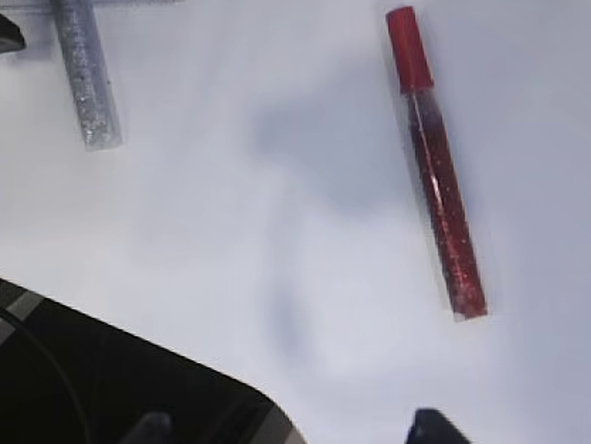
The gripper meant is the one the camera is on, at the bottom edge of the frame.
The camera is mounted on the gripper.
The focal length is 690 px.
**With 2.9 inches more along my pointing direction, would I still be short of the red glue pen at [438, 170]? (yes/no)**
Yes

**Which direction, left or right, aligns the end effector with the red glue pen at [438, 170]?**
I'm going with right.

